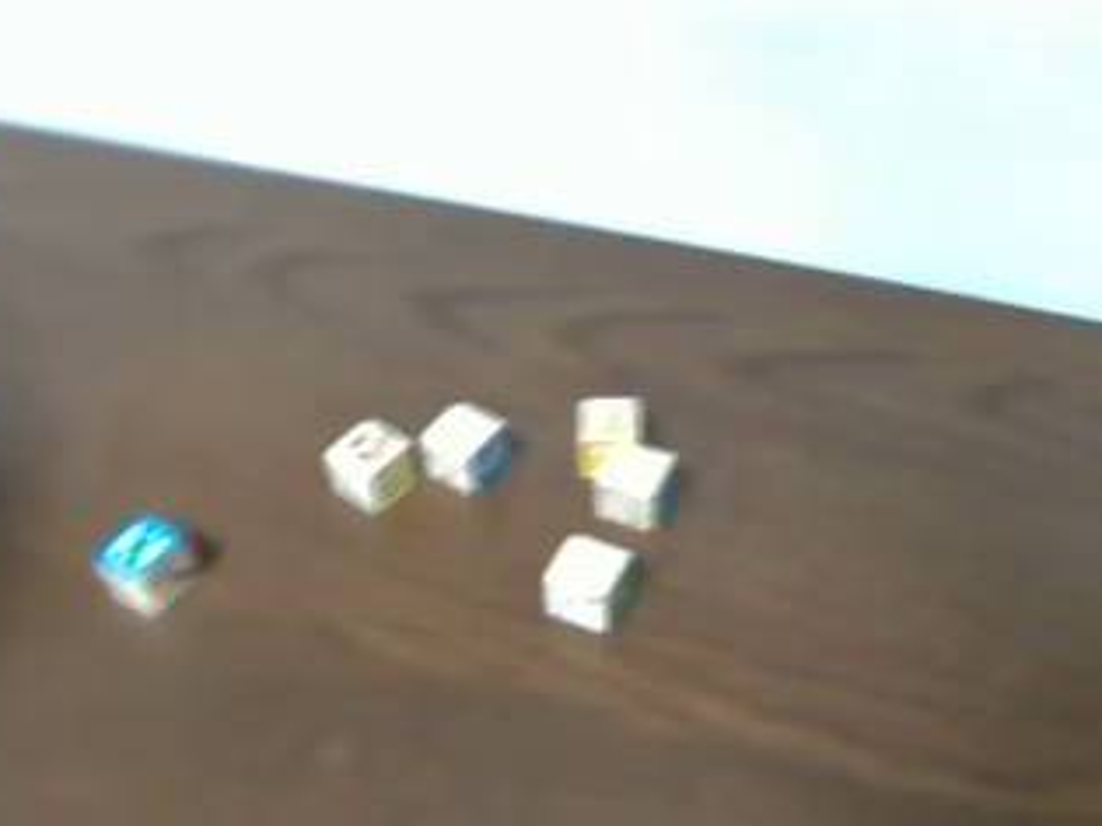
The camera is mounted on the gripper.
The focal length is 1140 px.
For a 7 cm opening, is the blue-faced cube at pixel (145,561) narrow enough? True or false?
=> true
How far is the block at pixel (372,456) from where the picture was taken?
=> 56.9 cm
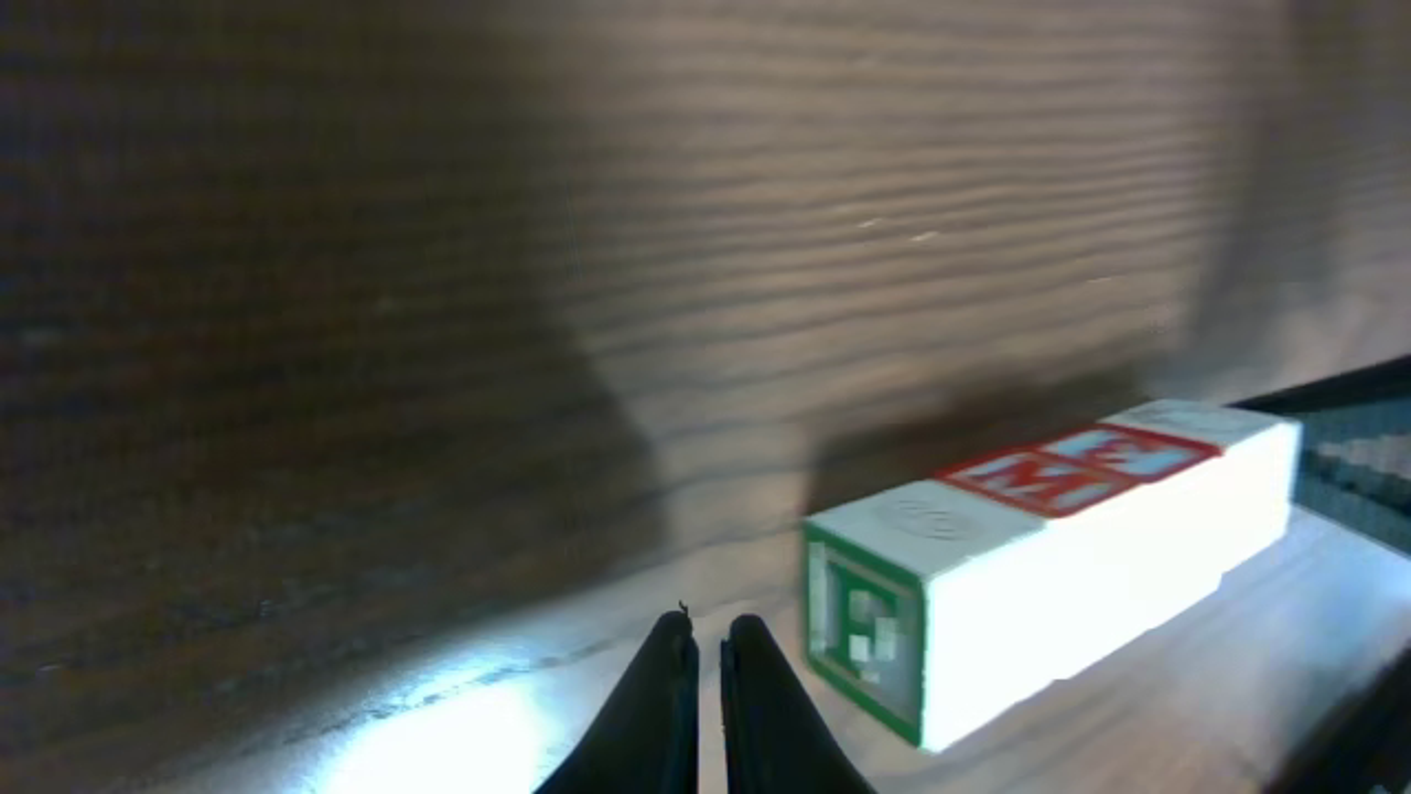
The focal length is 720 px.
For a 3 cm opening, is the block narrow enough? True or false?
=> false
How far is the block from where the picture was taken?
=> 11.1 cm
